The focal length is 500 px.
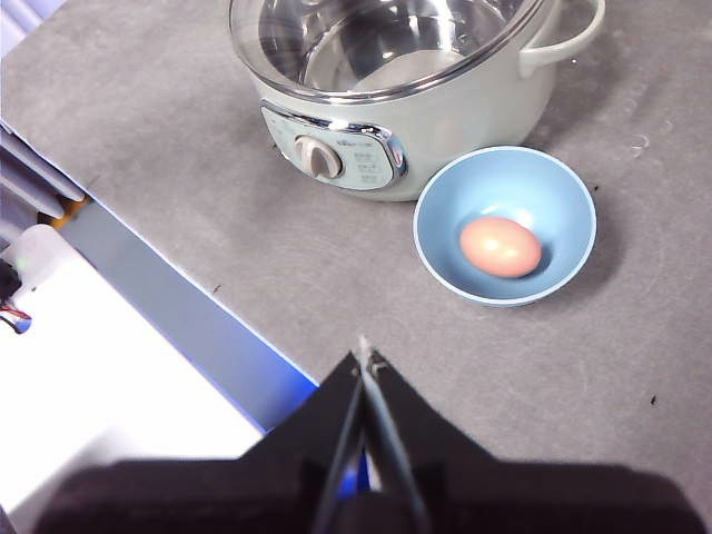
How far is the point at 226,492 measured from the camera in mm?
53

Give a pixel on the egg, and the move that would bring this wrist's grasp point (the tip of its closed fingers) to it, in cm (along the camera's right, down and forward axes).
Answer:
(501, 247), offset (9.6, -3.9, 22.1)

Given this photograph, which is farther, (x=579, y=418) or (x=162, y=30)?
(x=162, y=30)

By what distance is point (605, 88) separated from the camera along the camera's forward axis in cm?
43.9

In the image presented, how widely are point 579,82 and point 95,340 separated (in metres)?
0.495

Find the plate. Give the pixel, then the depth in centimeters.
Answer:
(445, 245), 38.5 centimeters

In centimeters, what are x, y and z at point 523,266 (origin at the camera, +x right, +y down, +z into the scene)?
(11.1, 0.1, 35.2)

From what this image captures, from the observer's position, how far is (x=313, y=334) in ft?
1.331

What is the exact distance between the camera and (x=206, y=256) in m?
0.467

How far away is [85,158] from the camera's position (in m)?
0.567

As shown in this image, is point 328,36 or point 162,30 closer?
point 328,36

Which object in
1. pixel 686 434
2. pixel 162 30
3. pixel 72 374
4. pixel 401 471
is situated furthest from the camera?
pixel 162 30

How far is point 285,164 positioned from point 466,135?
204mm

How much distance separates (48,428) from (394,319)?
315 mm

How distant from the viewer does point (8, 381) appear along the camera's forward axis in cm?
46.3

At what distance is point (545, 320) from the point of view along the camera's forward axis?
0.366 m

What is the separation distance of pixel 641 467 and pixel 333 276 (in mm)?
256

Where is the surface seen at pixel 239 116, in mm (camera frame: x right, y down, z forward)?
(-134, -160, 537)

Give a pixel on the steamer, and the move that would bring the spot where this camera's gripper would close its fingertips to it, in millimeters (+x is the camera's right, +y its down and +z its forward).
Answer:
[445,122], offset (54, -122, 204)

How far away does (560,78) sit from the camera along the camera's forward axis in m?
0.455
